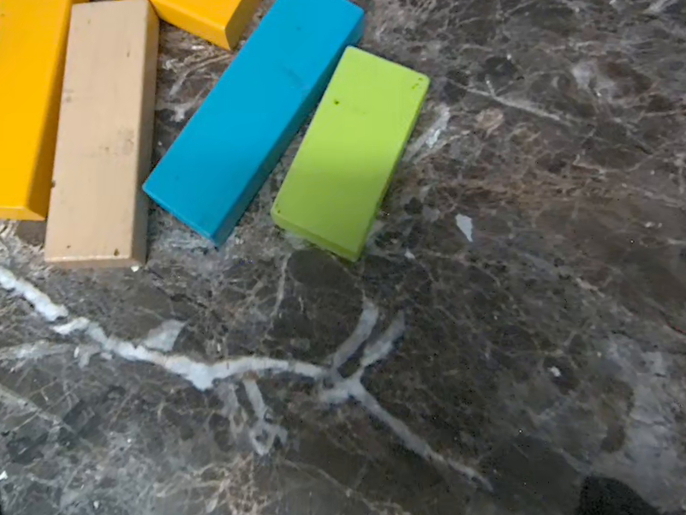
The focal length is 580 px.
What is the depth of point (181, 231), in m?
0.198
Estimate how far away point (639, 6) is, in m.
0.204
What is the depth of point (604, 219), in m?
0.183
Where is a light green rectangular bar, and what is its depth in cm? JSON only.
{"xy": [337, 180], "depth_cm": 18.1}
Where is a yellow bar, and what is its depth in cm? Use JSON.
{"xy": [7, 152], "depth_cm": 19.7}
